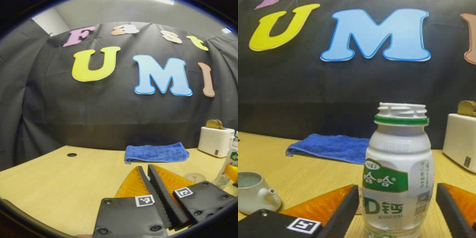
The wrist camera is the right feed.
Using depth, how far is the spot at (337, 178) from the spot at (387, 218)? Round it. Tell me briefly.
About 9 inches.

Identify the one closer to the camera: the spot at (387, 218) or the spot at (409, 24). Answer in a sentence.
It looks like the spot at (387, 218) is nearer.

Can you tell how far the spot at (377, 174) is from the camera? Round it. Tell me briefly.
About 6 inches.

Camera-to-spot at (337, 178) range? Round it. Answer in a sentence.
It's 14 inches away.

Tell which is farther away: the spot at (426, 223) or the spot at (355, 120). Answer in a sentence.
That would be the spot at (355, 120).

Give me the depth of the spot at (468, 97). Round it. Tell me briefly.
21 inches from the camera.

